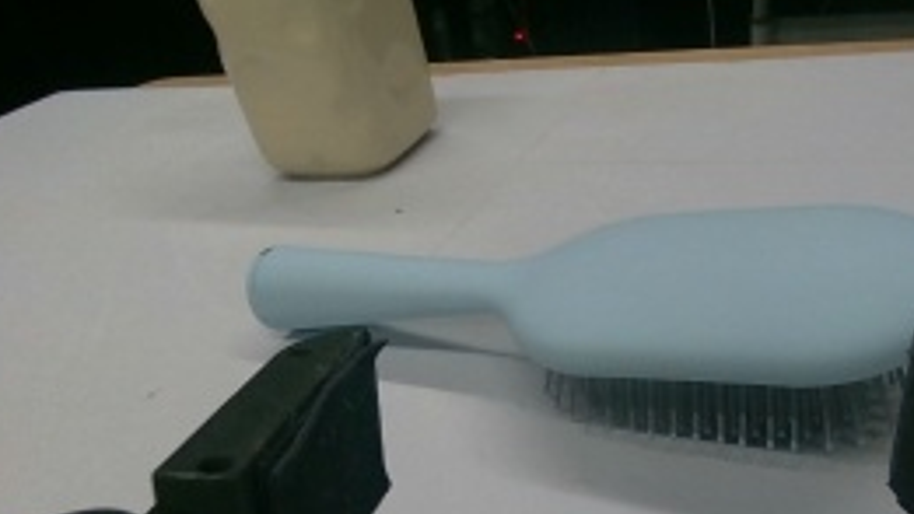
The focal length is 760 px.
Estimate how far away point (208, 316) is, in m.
0.297
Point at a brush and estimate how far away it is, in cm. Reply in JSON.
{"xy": [716, 326], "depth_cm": 18.0}
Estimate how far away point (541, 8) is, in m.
1.747
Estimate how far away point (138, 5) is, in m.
0.953
